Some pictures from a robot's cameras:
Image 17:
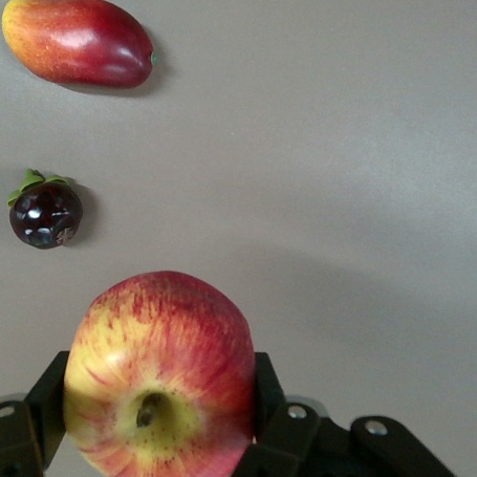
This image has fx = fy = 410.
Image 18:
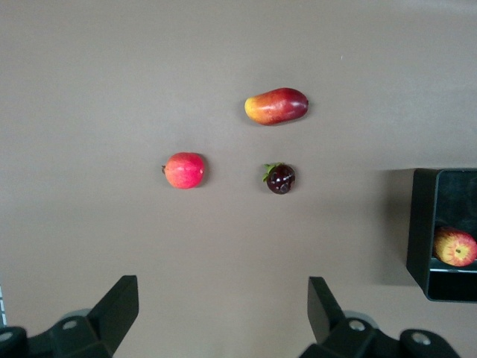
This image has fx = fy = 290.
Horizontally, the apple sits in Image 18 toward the right.
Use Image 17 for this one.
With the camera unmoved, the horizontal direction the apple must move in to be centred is right.
